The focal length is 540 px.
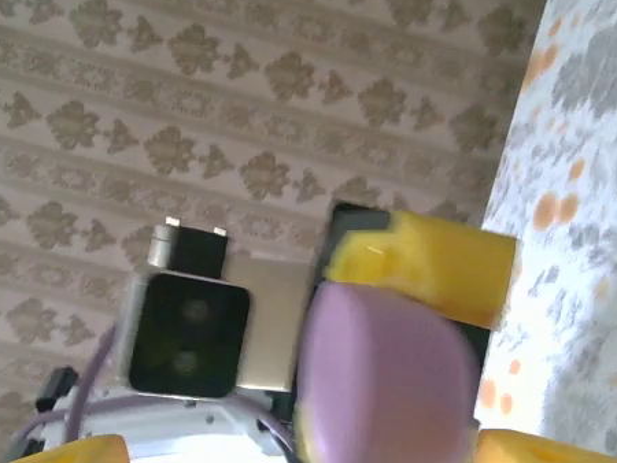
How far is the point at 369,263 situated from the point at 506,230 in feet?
1.712

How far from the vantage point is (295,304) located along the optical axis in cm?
20.5

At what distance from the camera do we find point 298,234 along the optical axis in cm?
77.1

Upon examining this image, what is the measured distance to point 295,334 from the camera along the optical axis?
0.671 feet

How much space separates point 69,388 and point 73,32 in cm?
52.5

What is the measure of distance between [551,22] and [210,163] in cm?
46.9

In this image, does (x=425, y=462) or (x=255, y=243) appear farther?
(x=255, y=243)

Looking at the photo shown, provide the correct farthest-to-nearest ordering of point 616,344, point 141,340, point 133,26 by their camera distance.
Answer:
1. point 133,26
2. point 616,344
3. point 141,340

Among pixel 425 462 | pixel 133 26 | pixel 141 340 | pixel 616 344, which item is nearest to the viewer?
pixel 425 462

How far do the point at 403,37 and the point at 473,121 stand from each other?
0.507ft

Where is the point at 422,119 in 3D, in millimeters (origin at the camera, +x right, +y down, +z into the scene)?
(163, -158, 774)

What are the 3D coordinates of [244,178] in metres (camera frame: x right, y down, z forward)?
(-0.090, -0.074, 0.758)

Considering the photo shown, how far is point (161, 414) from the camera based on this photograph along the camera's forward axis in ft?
1.138

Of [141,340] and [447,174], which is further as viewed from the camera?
[447,174]

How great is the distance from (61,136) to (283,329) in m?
0.645

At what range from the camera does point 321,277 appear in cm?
19.2

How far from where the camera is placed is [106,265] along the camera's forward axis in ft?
2.462

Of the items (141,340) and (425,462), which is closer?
(425,462)

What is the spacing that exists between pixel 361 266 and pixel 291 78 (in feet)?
2.084

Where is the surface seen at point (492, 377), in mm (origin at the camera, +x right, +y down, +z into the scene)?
(199, 158, 575)

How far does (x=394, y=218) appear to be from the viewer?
14.6 cm

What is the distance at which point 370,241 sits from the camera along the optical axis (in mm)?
155

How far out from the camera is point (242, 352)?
187 millimetres
